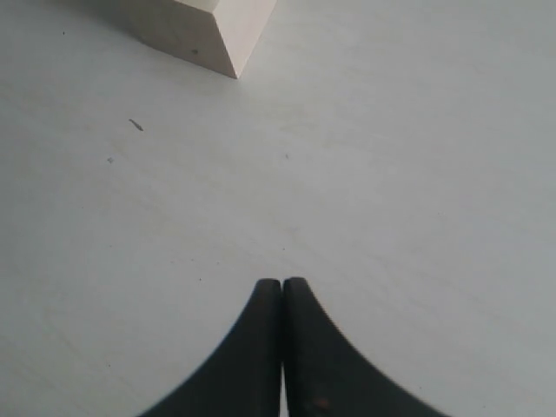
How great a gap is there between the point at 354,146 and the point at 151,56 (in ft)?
0.567

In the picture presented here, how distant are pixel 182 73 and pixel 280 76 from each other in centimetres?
7.6

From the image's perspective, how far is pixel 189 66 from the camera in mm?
331

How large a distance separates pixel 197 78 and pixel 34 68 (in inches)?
5.29

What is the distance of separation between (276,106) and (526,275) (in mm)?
201

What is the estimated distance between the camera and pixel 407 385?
26.7 cm

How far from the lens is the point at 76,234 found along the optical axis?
1.018 ft

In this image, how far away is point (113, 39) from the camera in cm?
34.3

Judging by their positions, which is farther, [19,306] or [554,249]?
[19,306]

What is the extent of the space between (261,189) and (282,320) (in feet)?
0.690

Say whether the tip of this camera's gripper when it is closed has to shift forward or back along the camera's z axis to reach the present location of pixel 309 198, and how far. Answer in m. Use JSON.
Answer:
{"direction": "forward", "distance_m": 0.179}

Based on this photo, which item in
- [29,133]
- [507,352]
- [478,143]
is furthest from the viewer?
[29,133]

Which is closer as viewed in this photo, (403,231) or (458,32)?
(403,231)

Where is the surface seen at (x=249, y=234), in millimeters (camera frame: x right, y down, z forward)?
(-19, 29, 297)

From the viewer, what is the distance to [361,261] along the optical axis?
28.6 centimetres

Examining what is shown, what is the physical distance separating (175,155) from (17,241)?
0.424ft

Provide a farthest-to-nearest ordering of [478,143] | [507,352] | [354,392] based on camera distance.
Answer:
[478,143] → [507,352] → [354,392]

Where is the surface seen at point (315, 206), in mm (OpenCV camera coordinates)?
(27, 10, 297)

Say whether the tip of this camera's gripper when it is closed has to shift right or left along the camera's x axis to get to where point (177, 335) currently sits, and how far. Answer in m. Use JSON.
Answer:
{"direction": "left", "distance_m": 0.068}

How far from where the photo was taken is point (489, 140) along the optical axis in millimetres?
296

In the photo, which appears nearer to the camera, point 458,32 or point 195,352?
point 195,352

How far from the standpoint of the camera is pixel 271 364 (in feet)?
0.250

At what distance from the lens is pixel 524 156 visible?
0.291 meters

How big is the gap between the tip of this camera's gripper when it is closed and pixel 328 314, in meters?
0.170

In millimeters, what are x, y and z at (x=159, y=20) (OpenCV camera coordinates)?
(-78, -114, 287)

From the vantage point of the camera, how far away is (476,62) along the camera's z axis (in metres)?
0.309

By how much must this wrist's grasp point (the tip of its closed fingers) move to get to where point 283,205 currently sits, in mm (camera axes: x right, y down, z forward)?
(3, -25, 180)
